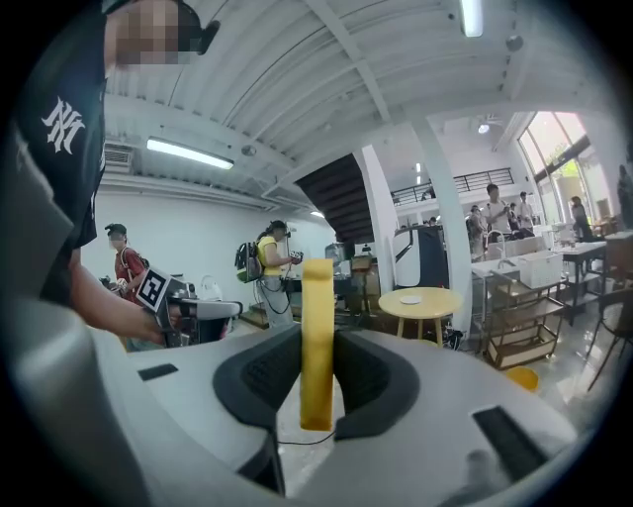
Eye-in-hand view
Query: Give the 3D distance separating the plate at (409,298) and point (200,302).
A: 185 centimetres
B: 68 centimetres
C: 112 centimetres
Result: C
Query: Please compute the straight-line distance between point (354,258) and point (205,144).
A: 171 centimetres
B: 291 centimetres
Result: B
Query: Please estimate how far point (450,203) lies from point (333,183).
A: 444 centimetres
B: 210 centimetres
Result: B
